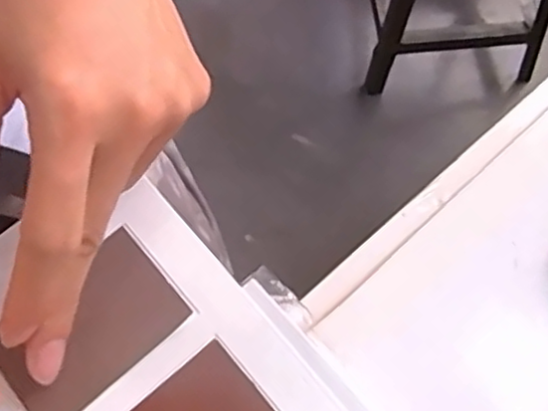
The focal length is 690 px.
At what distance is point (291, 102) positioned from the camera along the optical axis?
1.214m

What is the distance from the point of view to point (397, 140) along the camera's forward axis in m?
1.157

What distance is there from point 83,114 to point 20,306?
6.6cm

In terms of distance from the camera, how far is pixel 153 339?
272 mm

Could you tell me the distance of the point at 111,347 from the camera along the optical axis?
27.3 cm

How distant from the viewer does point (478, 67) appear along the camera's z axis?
4.199 feet

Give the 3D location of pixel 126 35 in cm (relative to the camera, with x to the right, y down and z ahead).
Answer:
(-4.9, -5.7, 23.0)

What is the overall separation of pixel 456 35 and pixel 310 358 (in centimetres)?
91.5

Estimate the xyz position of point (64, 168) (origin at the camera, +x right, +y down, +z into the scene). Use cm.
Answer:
(-6.4, -1.2, 21.4)

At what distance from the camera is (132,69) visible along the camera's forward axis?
0.743 feet

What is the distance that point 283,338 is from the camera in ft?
0.890

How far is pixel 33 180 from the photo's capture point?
8.43 inches

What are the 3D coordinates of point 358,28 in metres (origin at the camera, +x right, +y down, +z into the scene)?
(0.162, -0.340, 1.297)

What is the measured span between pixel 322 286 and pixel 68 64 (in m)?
0.165

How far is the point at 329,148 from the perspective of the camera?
45.17 inches

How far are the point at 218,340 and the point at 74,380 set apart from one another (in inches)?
2.22
